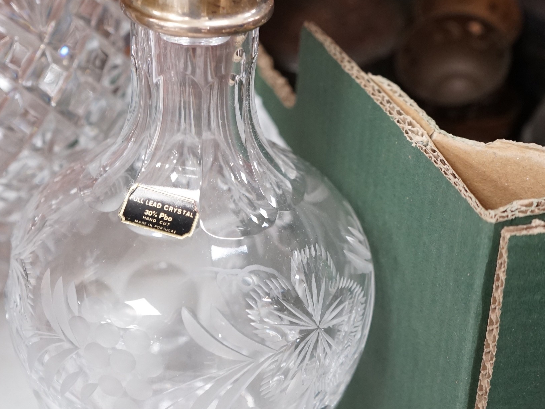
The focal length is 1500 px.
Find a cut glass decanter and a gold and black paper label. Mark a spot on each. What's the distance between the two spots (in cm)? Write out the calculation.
Cut glass decanter: at (193, 196), depth ≈ 42.4 cm
Gold and black paper label: at (161, 210), depth ≈ 41.9 cm
Gap across the image ≈ 1.0 cm
Depth gap = 42.4 - 41.9 = 0.5 cm
Straight-line distance = √(gap across the image² + depth gap²) = √(1.0² + 0.5²) = 1.1 cm
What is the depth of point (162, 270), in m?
0.420
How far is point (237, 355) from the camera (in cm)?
41.5
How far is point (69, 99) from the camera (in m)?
0.495
